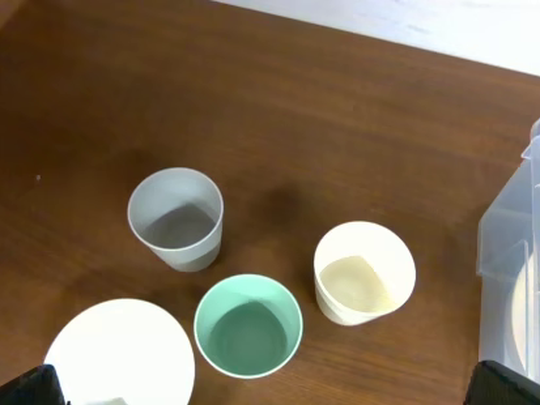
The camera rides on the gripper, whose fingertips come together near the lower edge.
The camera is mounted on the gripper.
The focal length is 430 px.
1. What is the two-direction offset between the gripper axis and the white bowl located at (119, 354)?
To center the white bowl located at (119, 354) on the tool axis, the gripper moves 13.4 centimetres to the left and 18.7 centimetres down.
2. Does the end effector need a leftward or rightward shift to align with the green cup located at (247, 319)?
Should be left.
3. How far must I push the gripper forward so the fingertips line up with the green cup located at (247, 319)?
Looks like 24.1 centimetres.
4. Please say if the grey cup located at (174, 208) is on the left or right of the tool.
Left, judging by the image.
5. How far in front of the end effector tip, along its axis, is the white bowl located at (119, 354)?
The white bowl located at (119, 354) is 22.0 centimetres ahead.
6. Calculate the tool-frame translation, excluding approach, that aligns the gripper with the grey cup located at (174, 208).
To center the grey cup located at (174, 208) on the tool axis, the gripper moves 9.1 centimetres to the left and 8.1 centimetres down.
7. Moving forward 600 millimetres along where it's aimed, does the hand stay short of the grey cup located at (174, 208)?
No.
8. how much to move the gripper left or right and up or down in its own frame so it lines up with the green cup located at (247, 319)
To center the green cup located at (247, 319) on the tool axis, the gripper moves 2.1 centimetres to the left and 16.4 centimetres down.
